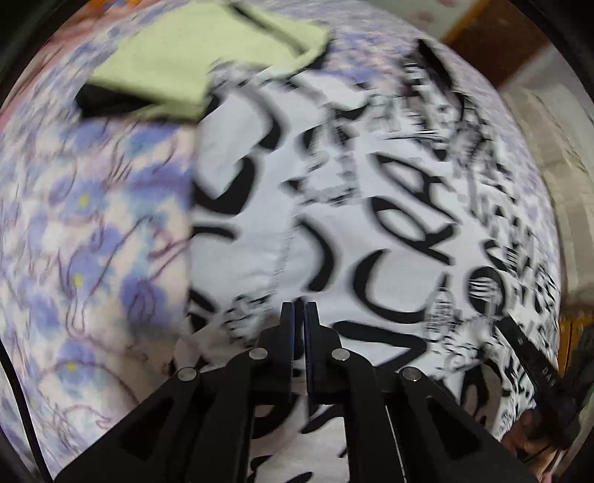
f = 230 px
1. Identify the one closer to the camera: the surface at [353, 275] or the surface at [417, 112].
the surface at [353, 275]
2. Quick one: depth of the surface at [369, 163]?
approximately 18.7 centimetres
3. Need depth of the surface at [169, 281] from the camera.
approximately 12.5 centimetres
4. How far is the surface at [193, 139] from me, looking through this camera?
approximately 15.7 centimetres
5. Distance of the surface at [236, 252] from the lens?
approximately 14.2 centimetres
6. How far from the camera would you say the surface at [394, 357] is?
approximately 14.6 centimetres
